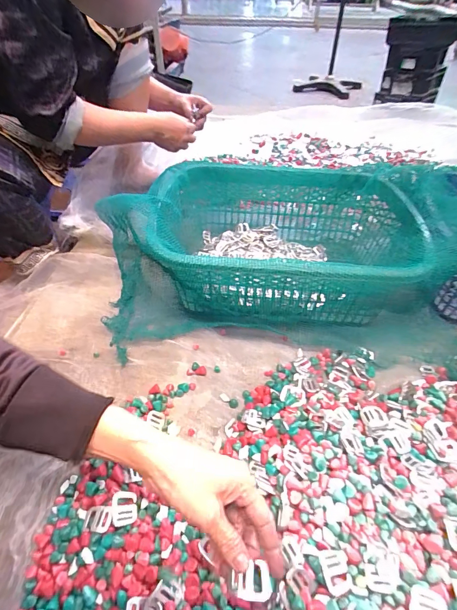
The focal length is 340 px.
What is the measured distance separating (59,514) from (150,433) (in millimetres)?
210

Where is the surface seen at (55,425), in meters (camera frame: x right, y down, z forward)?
(-0.135, 0.094, 0.269)

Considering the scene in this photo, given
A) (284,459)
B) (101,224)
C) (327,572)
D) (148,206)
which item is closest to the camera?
(327,572)

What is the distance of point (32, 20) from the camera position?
0.514m

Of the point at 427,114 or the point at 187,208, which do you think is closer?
the point at 187,208

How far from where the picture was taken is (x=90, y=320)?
0.611 meters

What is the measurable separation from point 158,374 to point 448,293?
0.521 metres

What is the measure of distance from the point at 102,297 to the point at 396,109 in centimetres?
174.0

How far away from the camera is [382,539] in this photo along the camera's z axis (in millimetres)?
342

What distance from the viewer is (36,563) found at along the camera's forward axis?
0.364 meters

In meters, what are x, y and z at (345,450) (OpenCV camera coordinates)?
(0.143, 0.178, 0.421)

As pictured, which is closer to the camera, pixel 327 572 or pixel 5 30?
pixel 327 572

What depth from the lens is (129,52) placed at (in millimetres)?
768

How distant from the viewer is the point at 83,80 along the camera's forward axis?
0.730m

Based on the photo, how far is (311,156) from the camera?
130.5 cm

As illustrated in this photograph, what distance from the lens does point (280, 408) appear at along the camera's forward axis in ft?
1.600

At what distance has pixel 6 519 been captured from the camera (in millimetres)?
369

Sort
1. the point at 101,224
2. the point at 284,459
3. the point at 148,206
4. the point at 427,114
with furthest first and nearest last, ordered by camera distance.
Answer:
the point at 427,114
the point at 101,224
the point at 148,206
the point at 284,459

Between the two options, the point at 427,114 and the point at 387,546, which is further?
the point at 427,114

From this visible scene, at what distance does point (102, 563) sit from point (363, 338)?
0.482 meters

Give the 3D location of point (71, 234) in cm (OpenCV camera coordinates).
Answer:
(-34.8, -15.5, 76.3)

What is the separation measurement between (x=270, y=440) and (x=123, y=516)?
19.3 cm

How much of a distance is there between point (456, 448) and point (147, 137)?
0.782 meters
